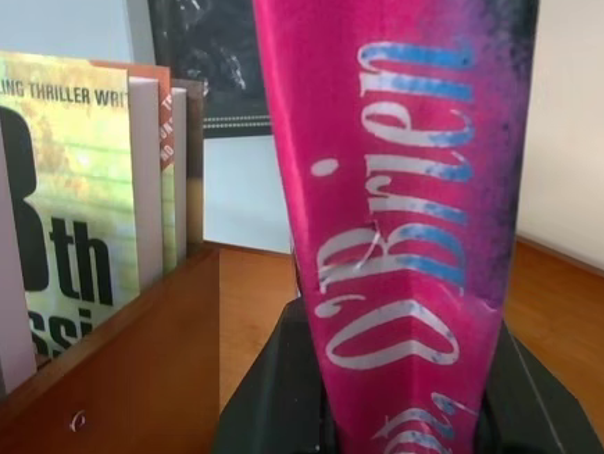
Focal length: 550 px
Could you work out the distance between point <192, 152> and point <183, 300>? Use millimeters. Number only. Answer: 74
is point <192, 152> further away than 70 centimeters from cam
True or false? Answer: False
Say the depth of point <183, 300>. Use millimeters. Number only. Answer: 267
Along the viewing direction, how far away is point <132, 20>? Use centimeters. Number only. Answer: 73.0
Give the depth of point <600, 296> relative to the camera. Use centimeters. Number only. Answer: 27.8
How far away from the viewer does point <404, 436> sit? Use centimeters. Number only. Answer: 6.2
